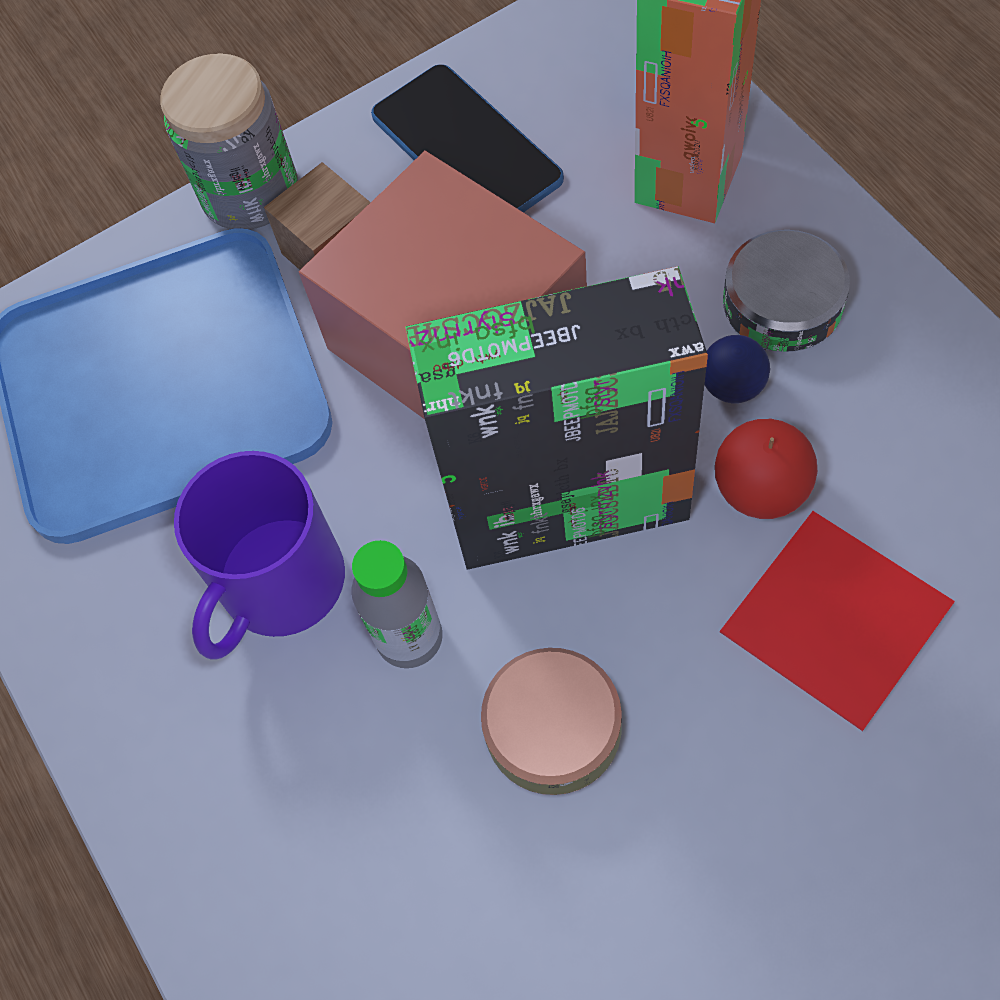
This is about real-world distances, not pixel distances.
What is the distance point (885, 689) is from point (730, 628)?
0.331ft

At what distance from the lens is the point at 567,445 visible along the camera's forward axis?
2.436 feet

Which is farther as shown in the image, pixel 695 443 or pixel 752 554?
pixel 752 554

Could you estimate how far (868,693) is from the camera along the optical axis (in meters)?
0.81

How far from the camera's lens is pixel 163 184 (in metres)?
2.21

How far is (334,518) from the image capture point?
895 mm

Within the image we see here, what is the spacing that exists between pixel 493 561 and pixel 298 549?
0.479ft

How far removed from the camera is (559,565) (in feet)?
2.84

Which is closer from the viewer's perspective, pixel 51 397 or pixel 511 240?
pixel 511 240

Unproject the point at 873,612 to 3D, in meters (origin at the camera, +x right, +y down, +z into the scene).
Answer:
(0.237, 0.071, 0.830)

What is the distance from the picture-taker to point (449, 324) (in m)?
0.71

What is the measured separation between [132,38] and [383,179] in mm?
1574

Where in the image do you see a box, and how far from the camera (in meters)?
(564,414), 0.710 meters

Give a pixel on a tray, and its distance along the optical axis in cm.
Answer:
(153, 382), 95.1 cm

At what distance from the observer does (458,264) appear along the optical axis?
0.86m

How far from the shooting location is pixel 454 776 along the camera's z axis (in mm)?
811

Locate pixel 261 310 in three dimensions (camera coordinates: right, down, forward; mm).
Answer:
(-177, -140, 971)

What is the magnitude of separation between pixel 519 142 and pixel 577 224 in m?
0.09

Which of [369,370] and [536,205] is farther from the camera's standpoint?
[536,205]
